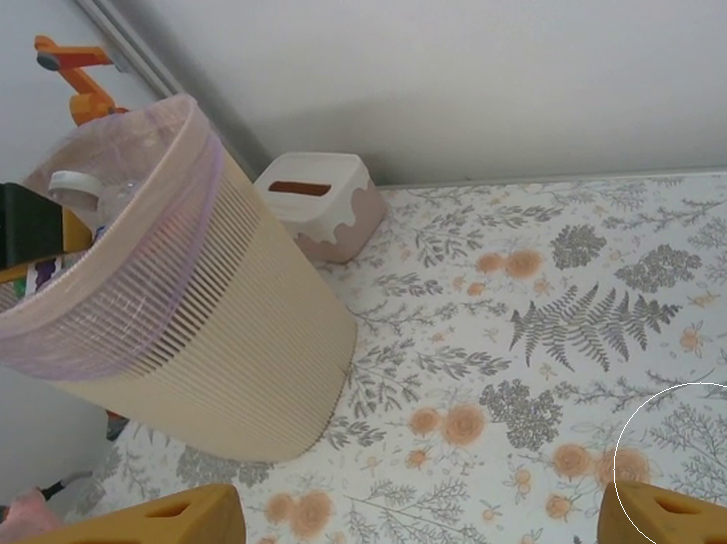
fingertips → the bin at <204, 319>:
354 mm
